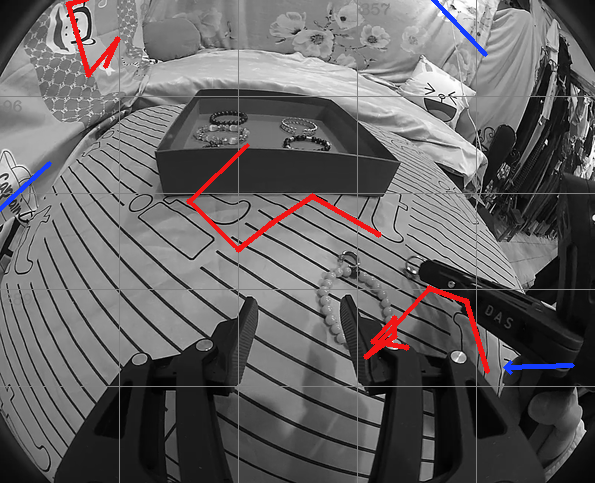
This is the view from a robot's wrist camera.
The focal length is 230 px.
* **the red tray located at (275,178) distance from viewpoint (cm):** 20
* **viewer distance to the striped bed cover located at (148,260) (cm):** 15
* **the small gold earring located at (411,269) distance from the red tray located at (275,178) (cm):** 15
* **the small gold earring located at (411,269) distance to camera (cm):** 19
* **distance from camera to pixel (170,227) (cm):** 17
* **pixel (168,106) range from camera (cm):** 35
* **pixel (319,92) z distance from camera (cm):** 47
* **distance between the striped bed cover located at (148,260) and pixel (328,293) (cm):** 14
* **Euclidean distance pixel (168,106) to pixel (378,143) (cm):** 40
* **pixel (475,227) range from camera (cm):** 27
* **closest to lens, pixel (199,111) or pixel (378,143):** pixel (378,143)
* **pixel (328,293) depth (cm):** 16
